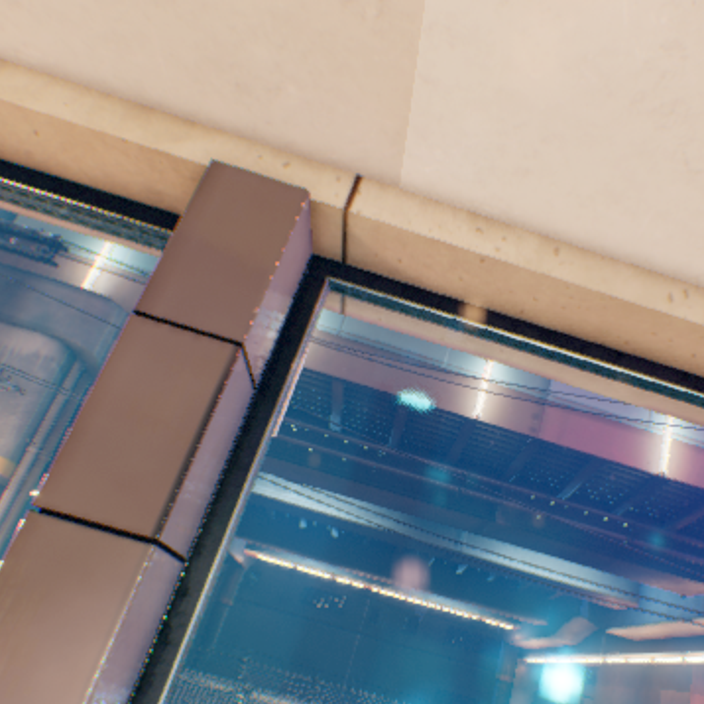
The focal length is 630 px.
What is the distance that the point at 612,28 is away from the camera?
1.45 meters

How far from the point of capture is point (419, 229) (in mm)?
2066

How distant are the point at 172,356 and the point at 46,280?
15.6 meters

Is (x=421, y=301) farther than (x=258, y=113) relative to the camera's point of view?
Yes

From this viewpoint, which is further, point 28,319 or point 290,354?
point 28,319

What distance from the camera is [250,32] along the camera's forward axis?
6.03ft

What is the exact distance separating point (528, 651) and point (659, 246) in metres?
42.1

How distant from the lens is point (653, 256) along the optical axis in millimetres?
1973

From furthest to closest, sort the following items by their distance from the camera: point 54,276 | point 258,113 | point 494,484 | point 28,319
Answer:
point 494,484, point 54,276, point 28,319, point 258,113

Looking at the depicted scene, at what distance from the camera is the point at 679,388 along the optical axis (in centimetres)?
213

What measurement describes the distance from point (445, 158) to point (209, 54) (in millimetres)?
713

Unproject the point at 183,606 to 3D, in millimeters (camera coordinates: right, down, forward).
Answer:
(-462, 724, 1786)

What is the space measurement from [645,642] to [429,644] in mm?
30656

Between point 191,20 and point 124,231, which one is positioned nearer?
point 191,20

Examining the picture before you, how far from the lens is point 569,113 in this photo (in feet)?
5.46

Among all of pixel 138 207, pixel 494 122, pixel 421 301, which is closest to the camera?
pixel 494 122

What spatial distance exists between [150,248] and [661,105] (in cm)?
195

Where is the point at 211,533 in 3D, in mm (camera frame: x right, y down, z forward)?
(-401, 543, 1880)

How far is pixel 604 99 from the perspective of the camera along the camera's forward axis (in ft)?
5.23

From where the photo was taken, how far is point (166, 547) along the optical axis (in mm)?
1707

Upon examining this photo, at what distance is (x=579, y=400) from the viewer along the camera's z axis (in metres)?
15.7

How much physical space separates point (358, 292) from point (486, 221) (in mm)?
510

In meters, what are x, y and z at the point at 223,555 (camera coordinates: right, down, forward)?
(-0.37, 0.61, 1.87)
